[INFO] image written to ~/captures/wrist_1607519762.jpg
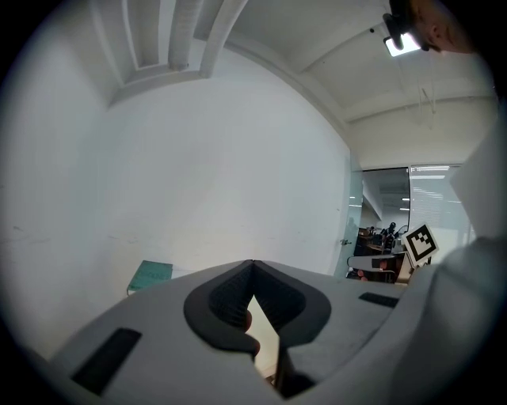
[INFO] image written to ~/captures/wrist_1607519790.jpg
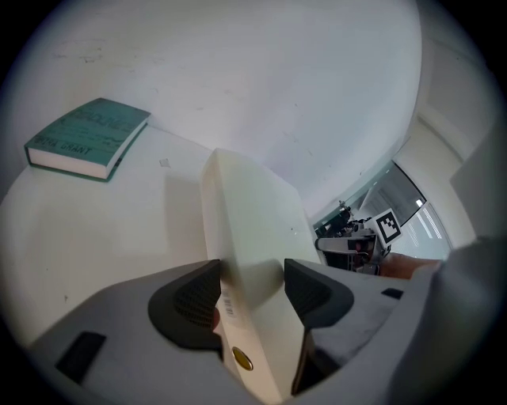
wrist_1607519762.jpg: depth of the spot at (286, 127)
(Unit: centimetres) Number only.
91.9
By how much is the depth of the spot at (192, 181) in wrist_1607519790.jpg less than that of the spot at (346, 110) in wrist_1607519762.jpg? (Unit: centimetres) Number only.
163.6
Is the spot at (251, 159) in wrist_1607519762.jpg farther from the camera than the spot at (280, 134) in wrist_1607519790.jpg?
Yes.
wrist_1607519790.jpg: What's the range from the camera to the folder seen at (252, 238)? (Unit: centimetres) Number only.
10.0
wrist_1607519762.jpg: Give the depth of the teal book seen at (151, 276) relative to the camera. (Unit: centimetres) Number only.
39.1
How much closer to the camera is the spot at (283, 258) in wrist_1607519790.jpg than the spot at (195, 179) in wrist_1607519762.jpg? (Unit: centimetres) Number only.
50.3
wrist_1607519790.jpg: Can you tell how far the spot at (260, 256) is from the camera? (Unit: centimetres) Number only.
9.7
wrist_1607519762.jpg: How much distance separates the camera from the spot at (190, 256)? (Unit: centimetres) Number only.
60.8
